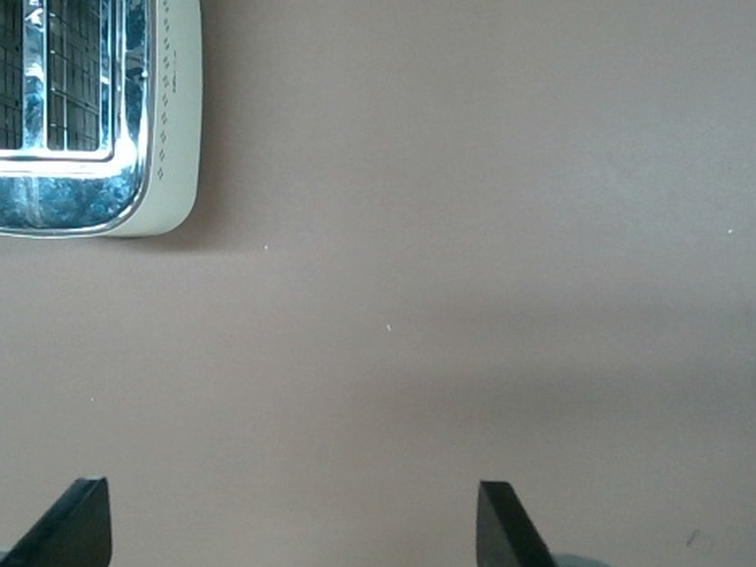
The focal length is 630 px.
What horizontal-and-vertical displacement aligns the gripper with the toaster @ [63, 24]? Left: 18.0 centimetres, up: 21.9 centimetres.
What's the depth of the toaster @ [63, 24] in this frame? 43.8 centimetres.
